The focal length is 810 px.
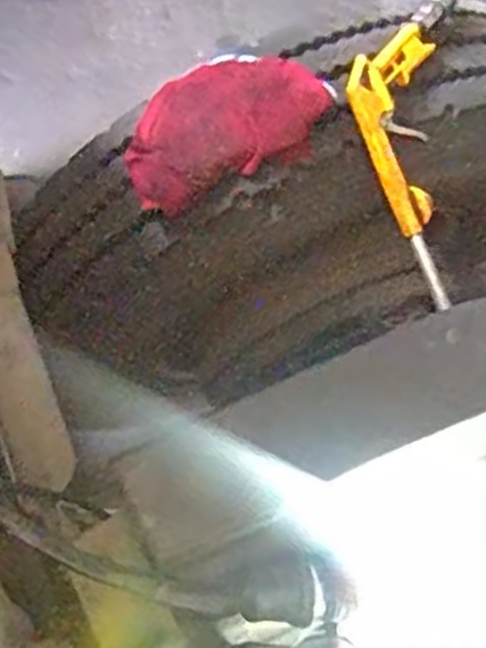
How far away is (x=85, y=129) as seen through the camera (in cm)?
147.7

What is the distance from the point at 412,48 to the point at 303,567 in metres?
0.464

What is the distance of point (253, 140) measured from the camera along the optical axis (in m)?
0.684

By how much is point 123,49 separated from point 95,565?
1.279m

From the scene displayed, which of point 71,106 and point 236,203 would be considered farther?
point 71,106

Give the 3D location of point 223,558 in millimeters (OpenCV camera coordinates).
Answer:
(-12, 129, 456)

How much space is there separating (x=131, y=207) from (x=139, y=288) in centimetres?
7.3

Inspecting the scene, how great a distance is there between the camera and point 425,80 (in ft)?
2.360

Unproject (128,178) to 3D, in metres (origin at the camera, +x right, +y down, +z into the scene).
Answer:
(-0.103, -0.131, 0.717)

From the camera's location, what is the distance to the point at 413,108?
715 mm

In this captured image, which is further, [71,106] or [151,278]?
[71,106]

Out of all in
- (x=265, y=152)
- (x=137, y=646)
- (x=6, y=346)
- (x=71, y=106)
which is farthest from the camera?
(x=71, y=106)

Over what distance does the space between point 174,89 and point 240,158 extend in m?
0.091

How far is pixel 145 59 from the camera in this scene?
1.516 meters

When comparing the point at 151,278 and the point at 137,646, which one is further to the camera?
the point at 151,278

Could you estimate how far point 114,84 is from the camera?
1.493m

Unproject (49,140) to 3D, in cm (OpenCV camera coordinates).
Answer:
(-36.7, -34.8, 150.2)

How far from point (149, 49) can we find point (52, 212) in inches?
33.23

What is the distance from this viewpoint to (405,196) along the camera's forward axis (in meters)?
0.674

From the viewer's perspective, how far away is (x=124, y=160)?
2.350 feet

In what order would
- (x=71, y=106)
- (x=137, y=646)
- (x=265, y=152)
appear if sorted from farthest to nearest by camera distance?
(x=71, y=106)
(x=265, y=152)
(x=137, y=646)

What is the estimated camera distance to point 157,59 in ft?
4.984

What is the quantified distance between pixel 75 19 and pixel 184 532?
1.307 metres
